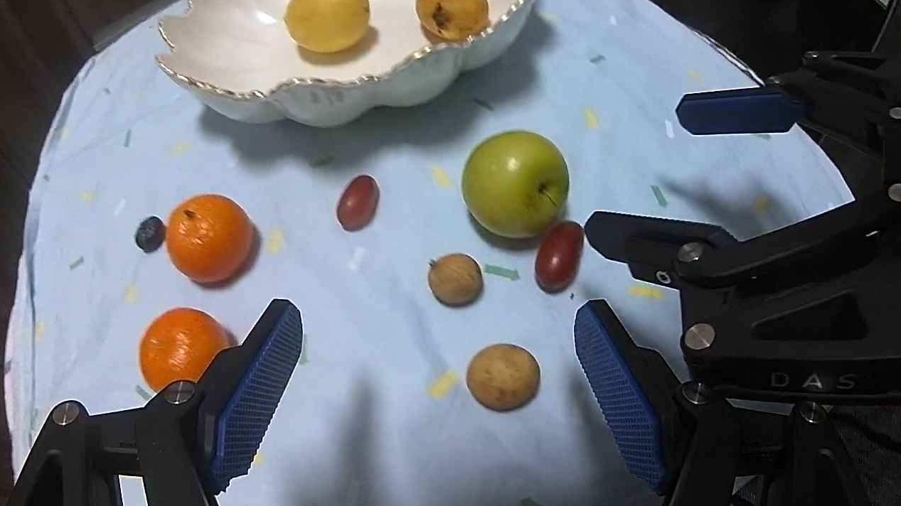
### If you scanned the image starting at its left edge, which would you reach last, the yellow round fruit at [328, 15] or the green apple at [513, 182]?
The green apple

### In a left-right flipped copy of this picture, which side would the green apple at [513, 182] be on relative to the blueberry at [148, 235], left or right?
Left

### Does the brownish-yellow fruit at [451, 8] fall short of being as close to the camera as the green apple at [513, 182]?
Yes

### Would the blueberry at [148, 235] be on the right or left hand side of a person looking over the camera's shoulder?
Left

